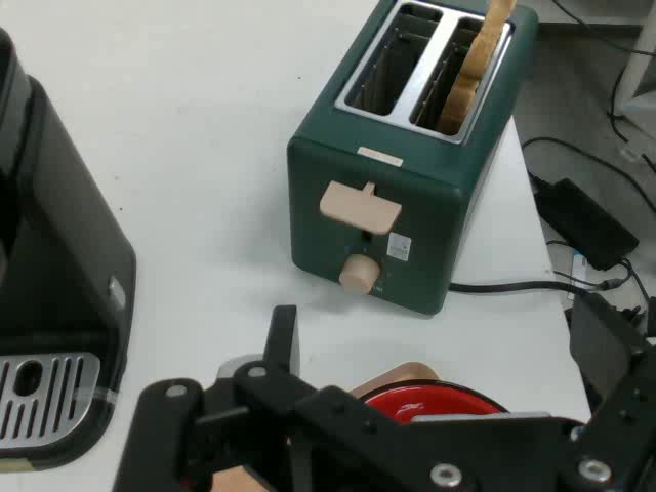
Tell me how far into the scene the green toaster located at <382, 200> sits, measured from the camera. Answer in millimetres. About 400 millimetres
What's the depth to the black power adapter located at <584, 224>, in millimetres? About 1234 millimetres
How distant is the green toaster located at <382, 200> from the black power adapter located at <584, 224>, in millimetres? About 958 millimetres
